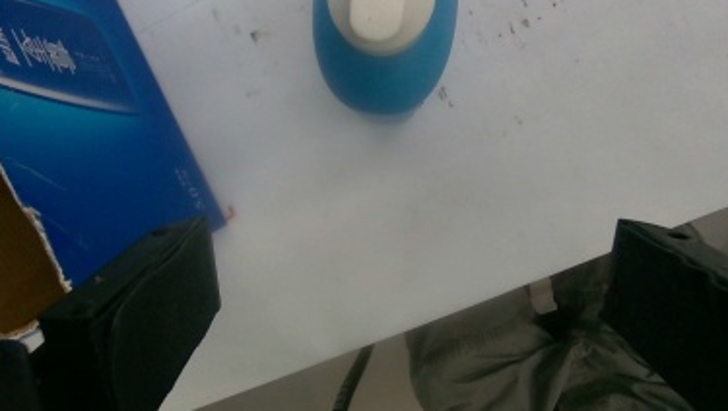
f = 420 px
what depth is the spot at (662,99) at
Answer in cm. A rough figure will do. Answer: approximately 30 cm
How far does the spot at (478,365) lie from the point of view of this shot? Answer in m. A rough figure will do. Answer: approximately 0.48 m
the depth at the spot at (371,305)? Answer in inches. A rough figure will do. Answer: approximately 13 in
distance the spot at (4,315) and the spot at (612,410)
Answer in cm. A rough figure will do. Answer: approximately 54 cm
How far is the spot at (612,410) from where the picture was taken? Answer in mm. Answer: approximately 445 mm
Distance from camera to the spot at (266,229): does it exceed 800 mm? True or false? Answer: false
